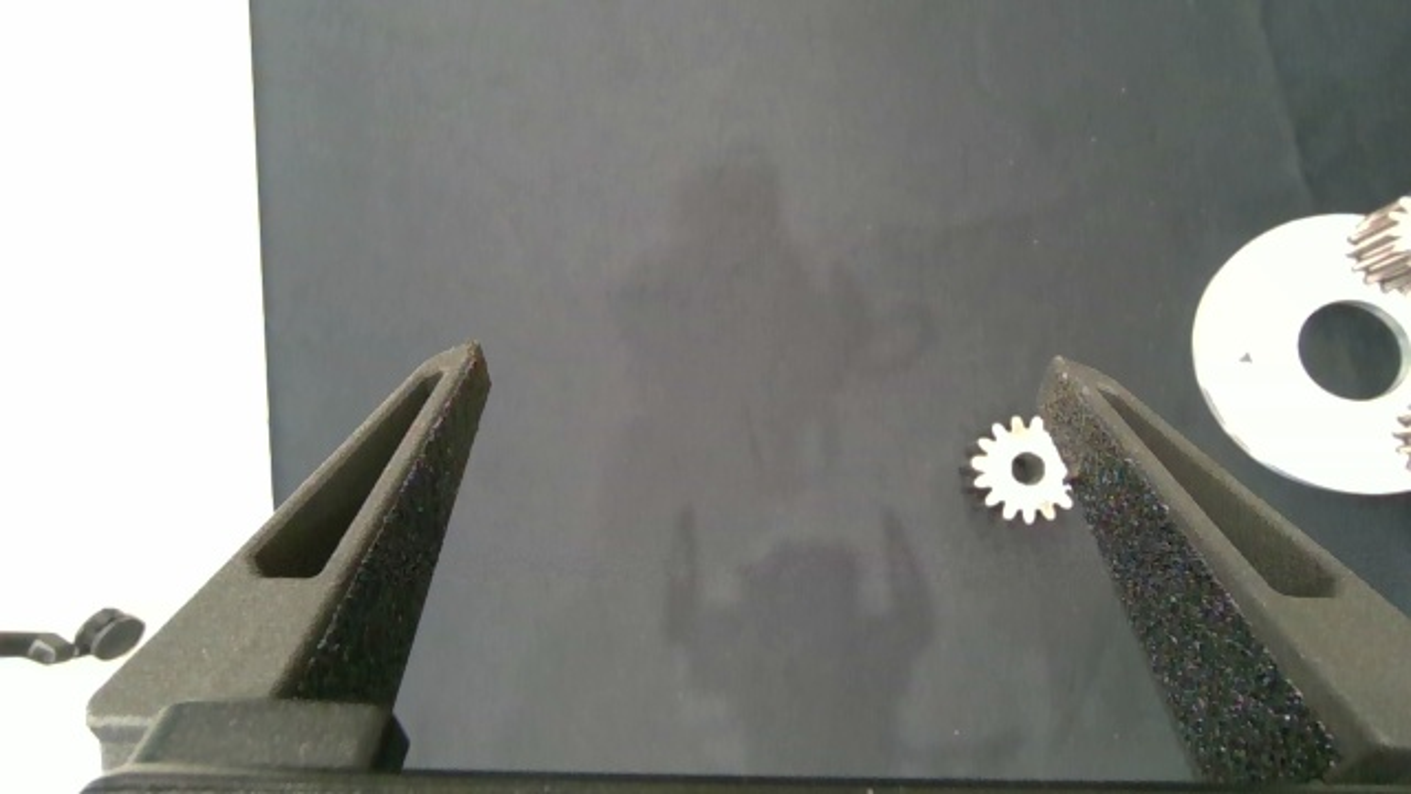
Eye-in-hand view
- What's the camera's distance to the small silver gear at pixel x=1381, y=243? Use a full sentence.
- The camera sees the small silver gear at pixel x=1381, y=243 at a depth of 345mm.
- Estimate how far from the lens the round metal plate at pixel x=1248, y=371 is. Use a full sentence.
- Seen from the camera, the round metal plate at pixel x=1248, y=371 lies at a depth of 357mm.
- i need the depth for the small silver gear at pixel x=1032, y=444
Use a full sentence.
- Along the camera's viewing axis, the small silver gear at pixel x=1032, y=444 is 353mm out.
